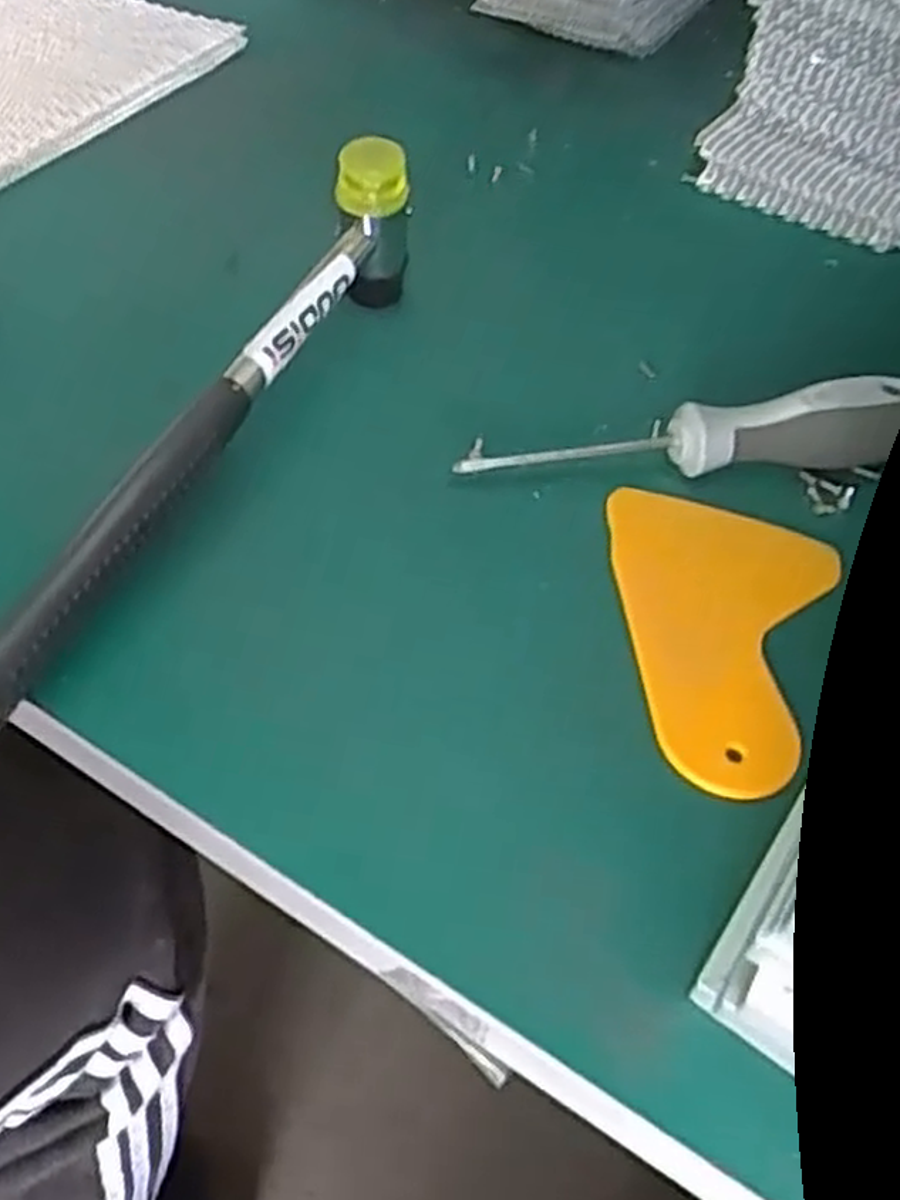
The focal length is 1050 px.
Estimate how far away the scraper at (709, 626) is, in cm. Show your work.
Endpoints: (723, 509), (723, 798)
Physical span: about 8.4 cm
Span in pixels = 798 - 509 = 289 px
Depth = focal length * physical span / span in pixels = 1050 * 8.4 / 289 = 30.5 cm
